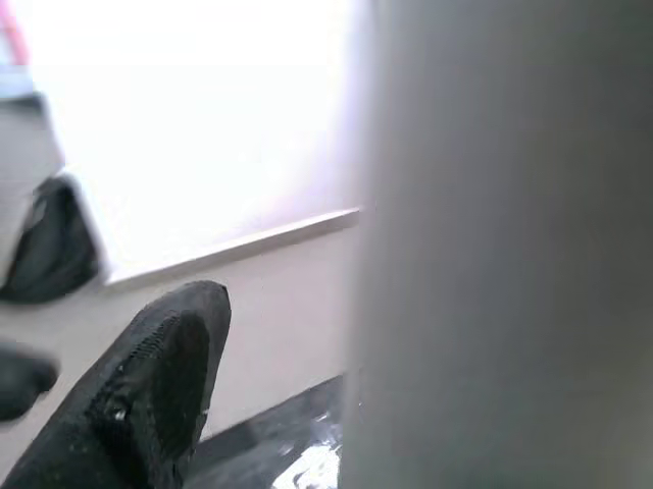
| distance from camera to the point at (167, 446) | 0.072 m |
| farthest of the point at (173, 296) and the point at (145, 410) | the point at (173, 296) |
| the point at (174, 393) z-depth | 0.070 m |
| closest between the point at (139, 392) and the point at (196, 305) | the point at (139, 392) |
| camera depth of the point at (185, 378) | 0.073 m |
